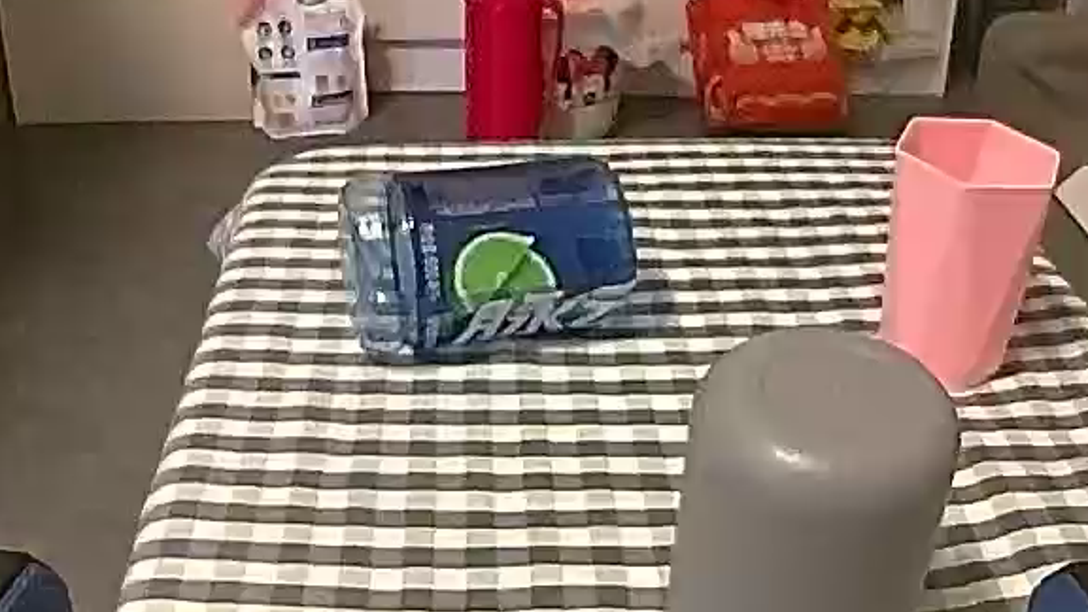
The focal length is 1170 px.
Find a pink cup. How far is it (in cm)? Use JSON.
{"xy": [981, 216], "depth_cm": 40.0}
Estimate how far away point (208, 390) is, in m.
0.436
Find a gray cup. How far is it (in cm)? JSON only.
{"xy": [824, 446], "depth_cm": 26.1}
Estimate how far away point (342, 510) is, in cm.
37.9
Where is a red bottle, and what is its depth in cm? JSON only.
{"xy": [509, 21], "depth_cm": 162.9}
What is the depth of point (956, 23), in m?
2.189
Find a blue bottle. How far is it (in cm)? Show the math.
Pixel: (476, 259)
Edges: (345, 272), (635, 243)
Apparent span = sqrt((635 - 345)^2 + (272 - 243)^2) = 291 px
True span ≈ 11.2 cm
Depth = focal length * true span / apparent span = 1170 * 11.2 / 291 = 45.0 cm
